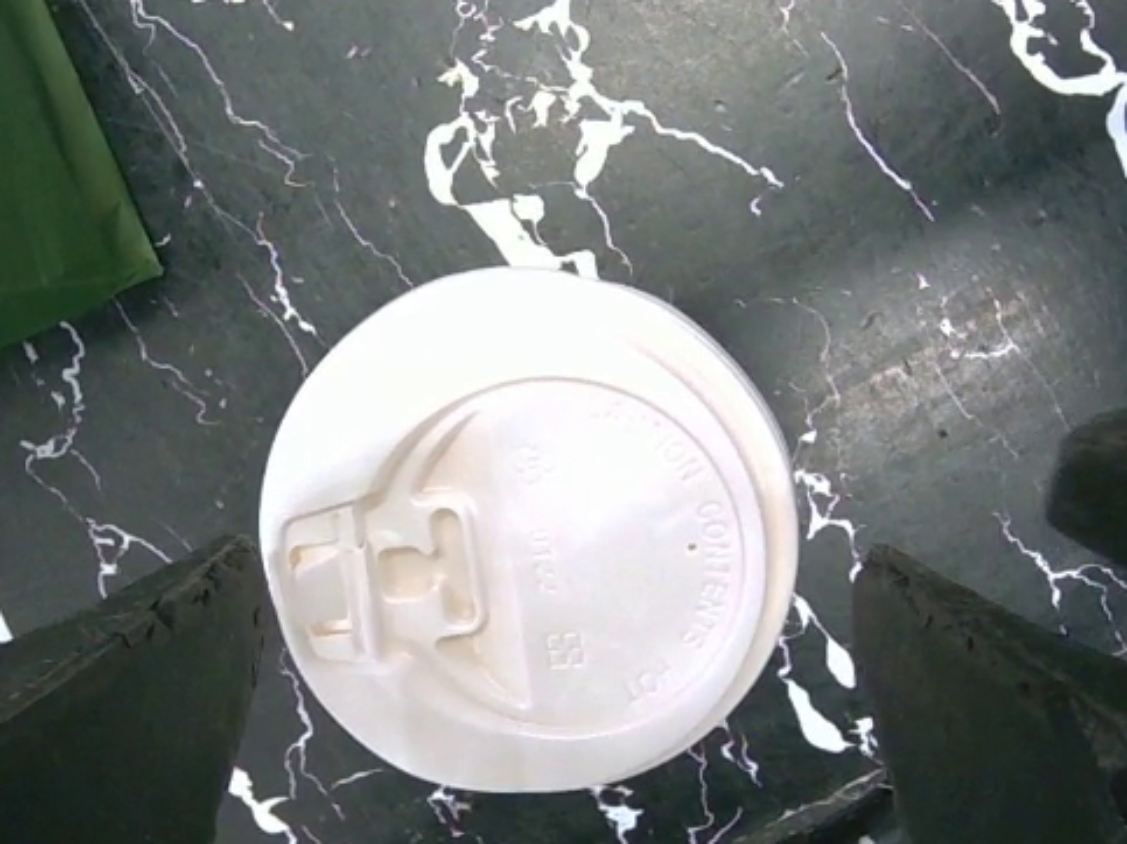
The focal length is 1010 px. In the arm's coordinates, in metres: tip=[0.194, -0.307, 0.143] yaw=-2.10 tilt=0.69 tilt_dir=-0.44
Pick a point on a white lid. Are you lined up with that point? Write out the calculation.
White lid: pixel (530, 502)
Going straight down, the gripper lands at: (560, 546)
Offset right in the image ≈ -0.005 m
Offset up in the image ≈ 0.008 m
Image right, in the arm's axes = (cos(yaw), sin(yaw)) = (cos(-2.10), sin(-2.10)) = (-0.505, -0.863)
Image up, in the arm's axes = (-sin(yaw), cos(yaw)) = (0.863, -0.505)
Move = offset right · image right + offset up · image up = -0.005 · (-0.505, -0.863) + 0.008 · (0.863, -0.505) = (0.009, 0.000) m
Target = tip + move = (0.194, -0.307) + (0.009, 0.000) = (0.203, -0.307) m
Length of the move = √(0.009² + 0.000²) = 0.009 m
Lined up (within 0.02 m)? 0.009 < 0.02, so yes
